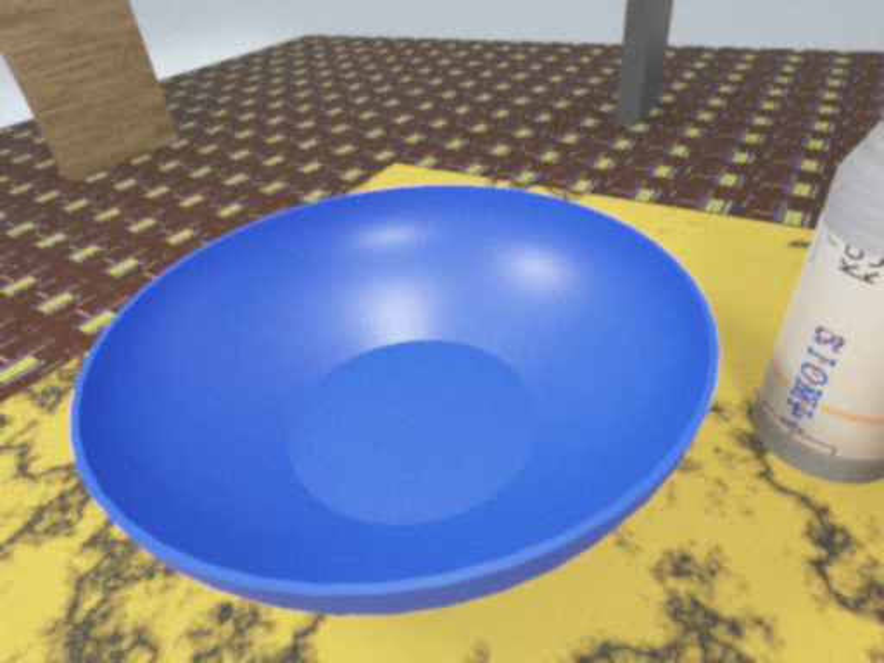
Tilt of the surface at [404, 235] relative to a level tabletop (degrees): 56
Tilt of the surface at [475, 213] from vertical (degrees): 19
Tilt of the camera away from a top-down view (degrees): 53
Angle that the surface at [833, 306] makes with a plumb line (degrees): 0
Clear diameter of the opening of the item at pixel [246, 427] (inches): 9
